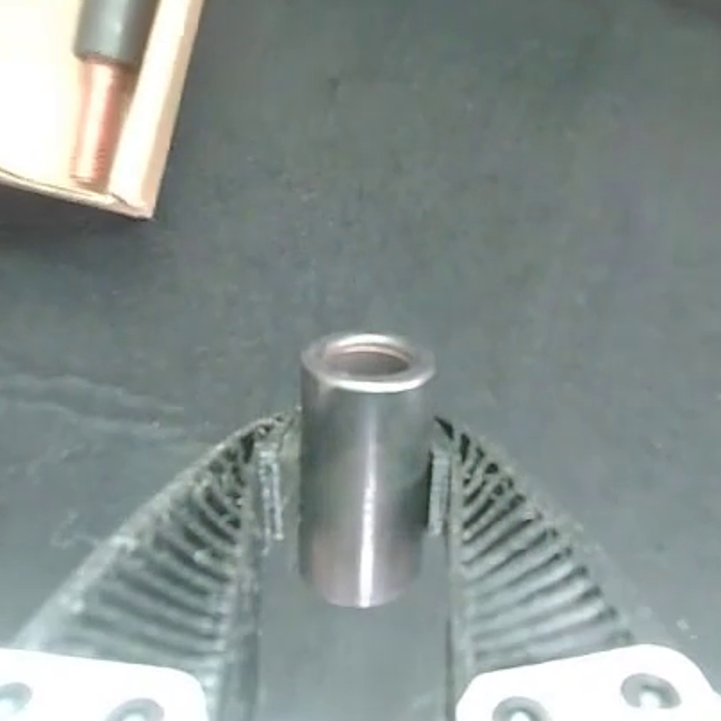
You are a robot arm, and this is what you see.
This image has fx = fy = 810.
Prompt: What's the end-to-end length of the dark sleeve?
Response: 0.040 meters

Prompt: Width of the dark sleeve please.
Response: 0.019 meters

